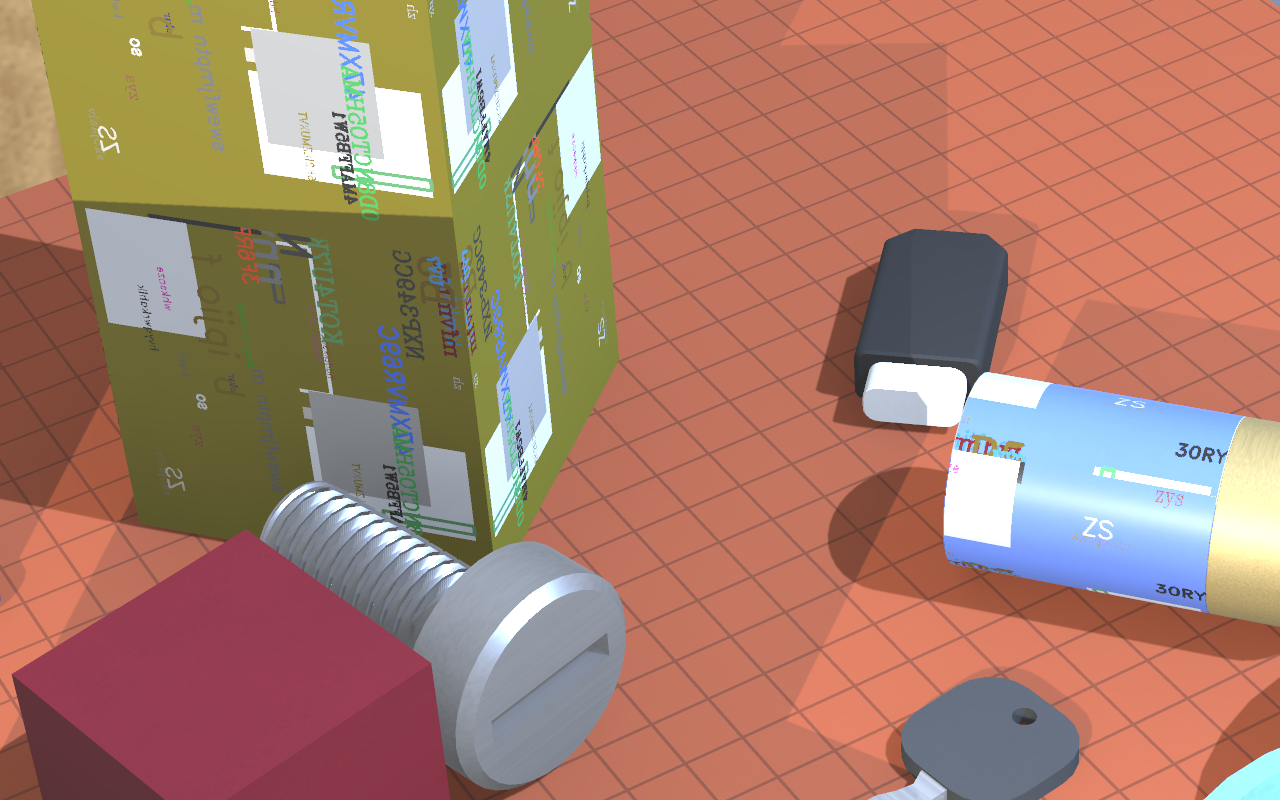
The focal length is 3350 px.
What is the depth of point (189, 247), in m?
0.55
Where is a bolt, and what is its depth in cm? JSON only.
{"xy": [476, 628], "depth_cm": 51.4}
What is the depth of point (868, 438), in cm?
59.9
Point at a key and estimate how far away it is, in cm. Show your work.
Pixel: (987, 745)
Endpoints: (901, 738), (1078, 738)
Span in the image = 1078 - 901 = 177 px
Real span ≈ 2.8 cm
Distance from the camera = focal length × real span / span in the image = 3350 × 2.8 / 177 = 53.0 cm
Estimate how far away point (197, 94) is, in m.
0.53
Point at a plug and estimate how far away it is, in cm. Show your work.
Pixel: (930, 325)
Endpoints: (866, 313), (995, 341)
Span in the image = √((995 - 866)² + (341 - 313)²) = 132 px
Real span ≈ 2.4 cm
Distance from the camera = focal length × real span / span in the image = 3350 × 2.4 / 132 = 60.9 cm
